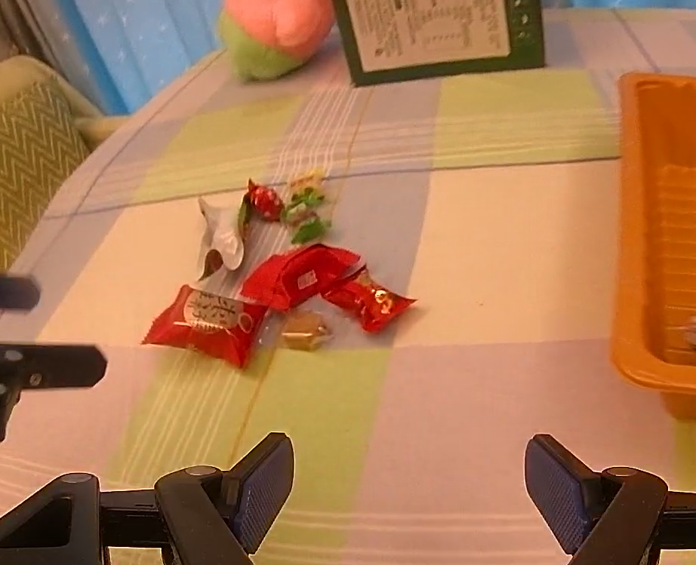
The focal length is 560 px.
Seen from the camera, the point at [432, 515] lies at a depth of 0.23 m.
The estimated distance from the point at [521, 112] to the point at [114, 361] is 0.38 m.
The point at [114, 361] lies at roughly 0.36 m from the camera.
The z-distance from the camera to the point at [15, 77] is 1.23 m.
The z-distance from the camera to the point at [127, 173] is 0.58 m.
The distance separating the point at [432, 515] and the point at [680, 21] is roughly 0.67 m.
